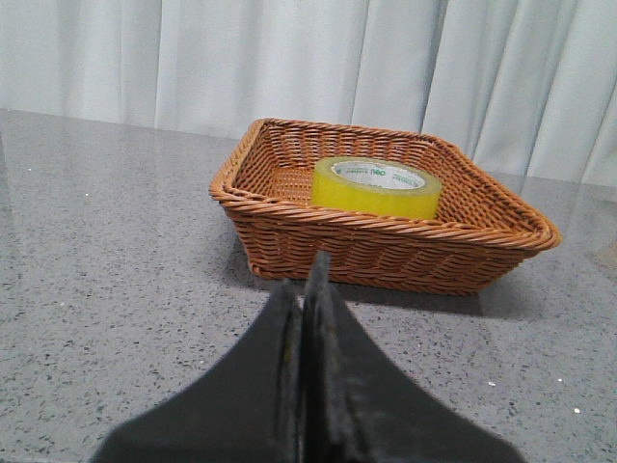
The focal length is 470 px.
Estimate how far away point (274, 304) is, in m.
0.104
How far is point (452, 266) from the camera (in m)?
0.323
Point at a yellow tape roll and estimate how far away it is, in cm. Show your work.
Location: (399, 195)
Endpoints: (313, 177), (438, 195)
Span in the image = √((438 - 313)² + (195 - 177)²) = 126 px
True span ≈ 10.3 cm
Depth = focal length × true span / span in the image = 470 × 10.3 / 126 = 38.4 cm
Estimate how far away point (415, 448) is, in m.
0.057
